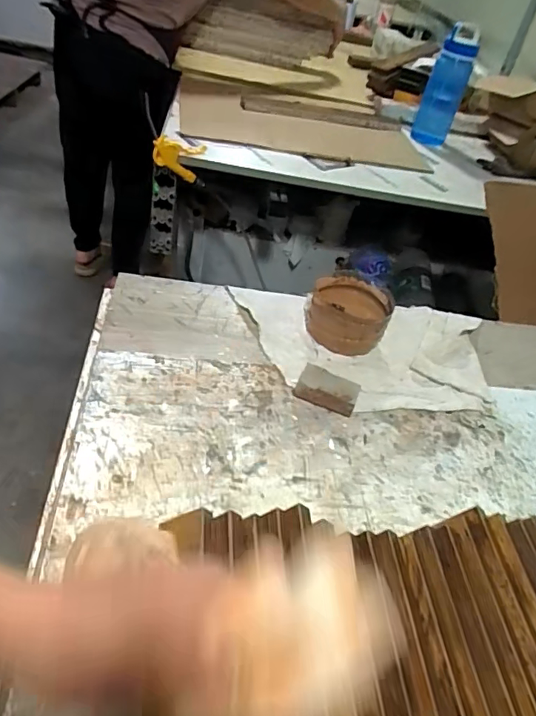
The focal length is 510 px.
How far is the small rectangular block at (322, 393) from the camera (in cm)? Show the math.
Endpoints: (299, 377), (356, 402)
Actual size ≈ 7.1 cm
Size in the image = √((356 - 299)² + (402 - 377)²) = 62 px
Distance from the camera = focal length · actual size / size in the image = 510 · 7.1 / 62 = 58.4 cm
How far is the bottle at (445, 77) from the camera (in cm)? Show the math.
Endpoints: (470, 24), (423, 145)
Actual size ≈ 32.9 cm
Size in the image = √((470 - 423)² + (145 - 24)²) = 130 px
Distance from the camera = focal length · actual size / size in the image = 510 · 32.9 / 130 = 129.1 cm
